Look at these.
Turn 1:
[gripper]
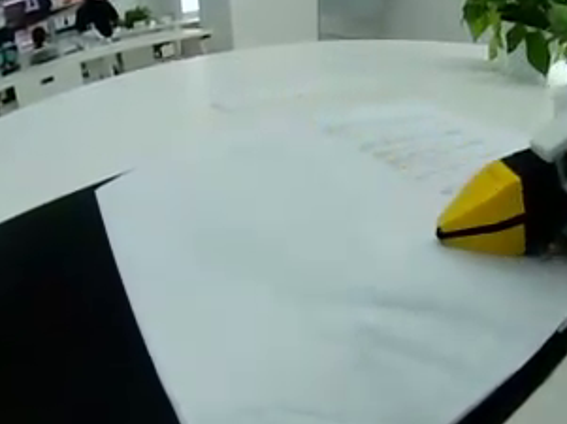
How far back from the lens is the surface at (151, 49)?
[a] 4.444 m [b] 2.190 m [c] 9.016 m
[a]
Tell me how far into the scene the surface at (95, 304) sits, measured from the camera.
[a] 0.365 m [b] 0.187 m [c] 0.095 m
[b]
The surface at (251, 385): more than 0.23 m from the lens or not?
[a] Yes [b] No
[b]
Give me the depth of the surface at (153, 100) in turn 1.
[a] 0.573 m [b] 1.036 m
[a]
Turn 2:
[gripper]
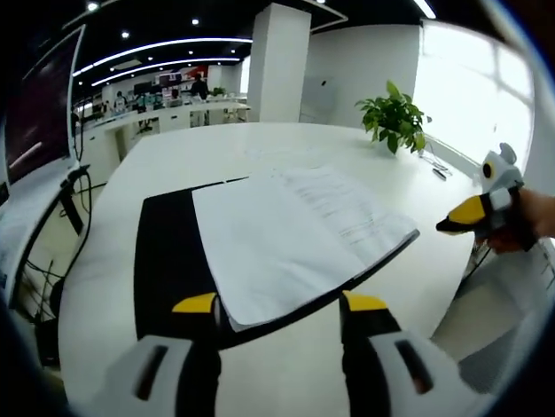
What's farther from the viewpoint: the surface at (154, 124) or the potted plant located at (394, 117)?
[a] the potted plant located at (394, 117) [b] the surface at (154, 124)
[b]
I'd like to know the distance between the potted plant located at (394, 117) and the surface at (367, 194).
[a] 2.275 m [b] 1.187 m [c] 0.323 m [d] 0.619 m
[d]
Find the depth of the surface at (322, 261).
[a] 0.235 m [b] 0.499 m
[a]
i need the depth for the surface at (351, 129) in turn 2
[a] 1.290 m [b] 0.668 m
[a]
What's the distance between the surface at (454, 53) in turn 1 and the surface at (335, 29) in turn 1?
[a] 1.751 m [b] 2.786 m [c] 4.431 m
[b]
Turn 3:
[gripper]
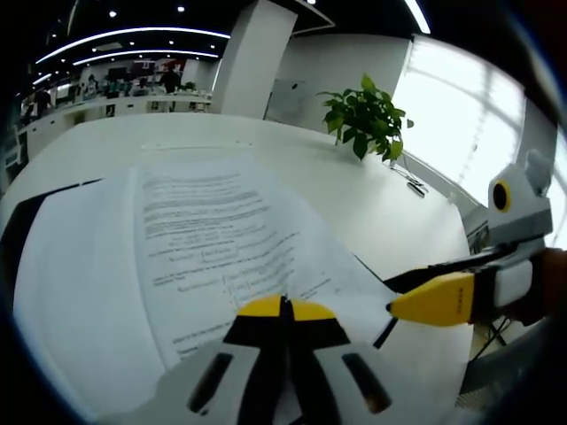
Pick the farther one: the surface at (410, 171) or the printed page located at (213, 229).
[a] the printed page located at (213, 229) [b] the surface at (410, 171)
[b]
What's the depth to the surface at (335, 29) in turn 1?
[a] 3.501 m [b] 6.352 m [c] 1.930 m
[a]
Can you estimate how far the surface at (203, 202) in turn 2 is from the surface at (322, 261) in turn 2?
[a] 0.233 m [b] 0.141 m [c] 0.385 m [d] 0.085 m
[a]
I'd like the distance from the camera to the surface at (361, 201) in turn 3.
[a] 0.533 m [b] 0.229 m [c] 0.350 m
[c]
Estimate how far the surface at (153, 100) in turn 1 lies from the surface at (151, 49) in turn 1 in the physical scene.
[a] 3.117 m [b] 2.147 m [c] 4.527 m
[c]
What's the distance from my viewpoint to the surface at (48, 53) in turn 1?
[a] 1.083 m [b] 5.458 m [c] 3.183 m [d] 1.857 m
[c]
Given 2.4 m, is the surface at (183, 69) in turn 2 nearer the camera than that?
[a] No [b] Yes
[a]
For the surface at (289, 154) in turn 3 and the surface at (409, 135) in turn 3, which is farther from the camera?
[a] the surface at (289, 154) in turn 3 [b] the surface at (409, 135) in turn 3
[b]
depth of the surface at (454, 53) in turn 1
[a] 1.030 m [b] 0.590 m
[a]
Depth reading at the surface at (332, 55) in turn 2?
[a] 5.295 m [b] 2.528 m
[b]
